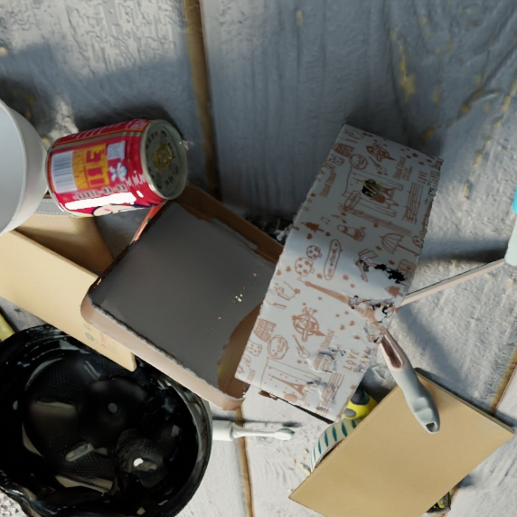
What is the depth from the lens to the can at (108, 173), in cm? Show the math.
Edges: (46, 178), (187, 158)
Actual size parallel to the image plane ≈ 11.0 cm
Apparent size = √((187 - 46)² + (178 - 158)²) = 142 px
Focal length ≈ 830 px
Distance from the camera = focal length × actual size / apparent size = 830 × 11.0 / 142 = 64.3 cm
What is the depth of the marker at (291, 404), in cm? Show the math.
Edges: (258, 391), (332, 423)
Actual size parallel to the image plane ≈ 9.2 cm
Apparent size = √((332 - 258)² + (423 - 391)²) = 81 px
Distance from the camera = focal length × actual size / apparent size = 830 × 9.2 / 81 = 94.3 cm
